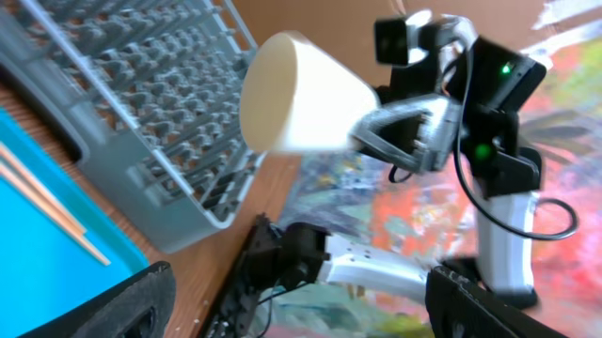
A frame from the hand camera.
To line the gripper up with the teal tray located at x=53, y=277 in its own frame, it must move 153mm down.
With respect to the gripper tips, the lateral displacement of the teal tray is 243mm to the left.
The forward offset of the teal tray from the gripper's fingertips along the gripper's axis is 148mm.
